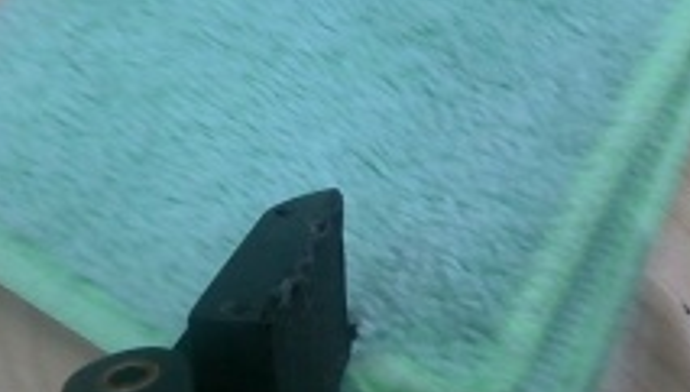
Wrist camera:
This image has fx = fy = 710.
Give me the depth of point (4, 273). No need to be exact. 134 millimetres
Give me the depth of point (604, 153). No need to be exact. 126 millimetres
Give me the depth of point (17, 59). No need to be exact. 155 millimetres
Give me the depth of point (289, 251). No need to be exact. 81 millimetres
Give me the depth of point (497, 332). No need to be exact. 117 millimetres
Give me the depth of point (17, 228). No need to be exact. 139 millimetres
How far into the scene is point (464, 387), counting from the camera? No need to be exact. 111 millimetres
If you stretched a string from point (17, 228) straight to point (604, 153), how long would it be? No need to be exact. 108 millimetres
